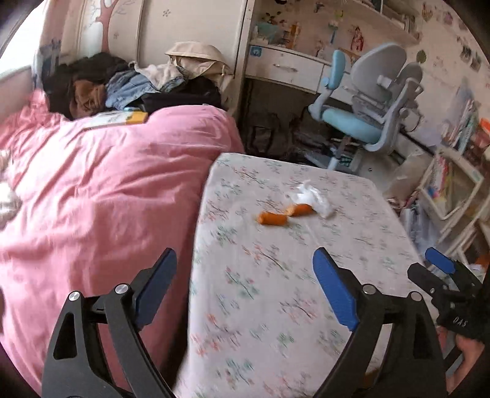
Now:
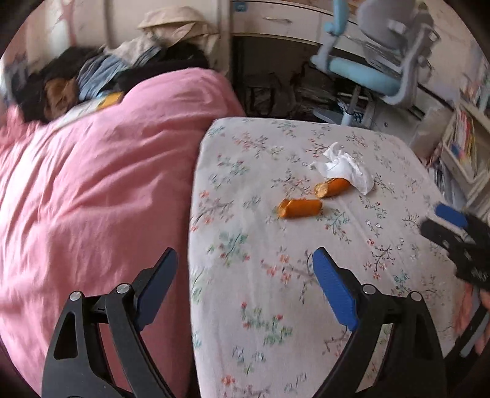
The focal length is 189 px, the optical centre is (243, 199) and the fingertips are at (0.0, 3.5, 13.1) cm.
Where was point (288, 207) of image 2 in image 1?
[264, 217]
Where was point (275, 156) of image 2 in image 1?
[261, 185]
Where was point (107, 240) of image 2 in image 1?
[141, 218]
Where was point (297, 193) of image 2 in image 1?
[272, 210]
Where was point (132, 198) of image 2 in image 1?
[161, 195]
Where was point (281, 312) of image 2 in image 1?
[253, 278]
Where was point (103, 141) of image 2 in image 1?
[140, 152]
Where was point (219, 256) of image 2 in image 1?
[216, 239]
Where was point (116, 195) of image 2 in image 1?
[150, 191]
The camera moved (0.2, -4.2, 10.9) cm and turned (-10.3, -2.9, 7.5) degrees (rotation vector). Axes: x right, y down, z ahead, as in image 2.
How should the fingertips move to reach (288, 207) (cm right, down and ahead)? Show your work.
Same point in image 1: (264, 217)
Lens distortion: small
Without the rotation = (264, 217) rotated by (10.3, 2.9, -7.5) degrees = (274, 179)
Shift in y = 179 - 207 = -28 px
Pixels from centre = 179 - 199 = -20 px
Depth = (focal length * move down - pixels from centre * move ahead) / shift = (189 * (-4.2) - (-20) * 10.9) / (-28) = (-793.8 - (-218)) / (-28) = -575.8 / (-28) = 20.6 cm
Right of the camera = (x - centre x) * depth / focal length = (288 - 243) * 20.6 / 189 = 4.9 cm
Down from the camera = (y - centre y) * depth / focal length = (207 - 199) * 20.6 / 189 = 0.9 cm
From the fingertips = (right, down, depth) - fingertips = (4.9, 0.9, 20.6) - (0.0, 3.5, 13.1) = (4.9, -2.6, 7.5) cm
Is that point where the fingertips would close? no
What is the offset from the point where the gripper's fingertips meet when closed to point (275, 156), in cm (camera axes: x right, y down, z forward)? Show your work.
Same point in image 1: (261, 185)
Lens distortion: small
Without the rotation = (261, 185) rotated by (10.3, 2.9, -7.5) degrees = (267, 147)
Shift in y = 147 - 156 = -9 px, too small to triangulate
Depth ~ 27.5 cm
Right of the camera = (x - centre x) * depth / focal length = (275 - 243) * 27.5 / 189 = 4.7 cm
Down from the camera = (y - centre y) * depth / focal length = (156 - 199) * 27.5 / 189 = -6.3 cm
From the fingertips = (right, down, depth) - fingertips = (4.7, -6.3, 27.5) - (0.0, 3.5, 13.1) = (4.7, -9.8, 14.4) cm
Is that point where the fingertips would close? no
